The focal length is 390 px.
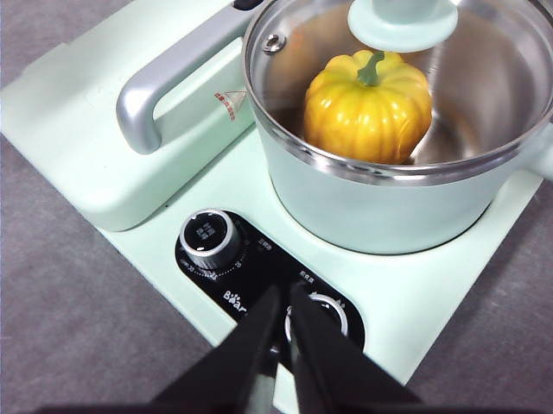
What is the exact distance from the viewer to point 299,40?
0.778 ft

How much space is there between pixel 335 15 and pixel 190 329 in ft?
0.769

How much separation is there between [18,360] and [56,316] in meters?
0.038

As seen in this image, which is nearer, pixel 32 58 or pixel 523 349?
pixel 523 349

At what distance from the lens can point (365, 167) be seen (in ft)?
0.549

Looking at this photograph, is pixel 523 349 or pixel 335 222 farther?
pixel 523 349

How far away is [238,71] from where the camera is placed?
0.280m

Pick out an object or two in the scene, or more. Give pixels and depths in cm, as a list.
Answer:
- pumpkin [368,103]: 22.5 cm
- black control panel [258,276]: 23.8 cm
- lid [403,28]: 18.0 cm

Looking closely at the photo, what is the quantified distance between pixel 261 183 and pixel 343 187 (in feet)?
0.337

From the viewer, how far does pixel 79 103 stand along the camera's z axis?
283 mm

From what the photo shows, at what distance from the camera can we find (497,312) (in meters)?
0.268

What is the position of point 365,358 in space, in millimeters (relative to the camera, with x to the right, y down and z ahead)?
(17, 31, 80)

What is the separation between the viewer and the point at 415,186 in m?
0.169

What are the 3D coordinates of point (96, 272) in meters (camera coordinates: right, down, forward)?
(-0.150, 0.054, 0.315)

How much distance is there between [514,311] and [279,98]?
0.698ft

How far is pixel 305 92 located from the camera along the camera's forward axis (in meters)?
0.253

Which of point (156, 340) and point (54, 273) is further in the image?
point (54, 273)

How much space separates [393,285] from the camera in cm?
22.8
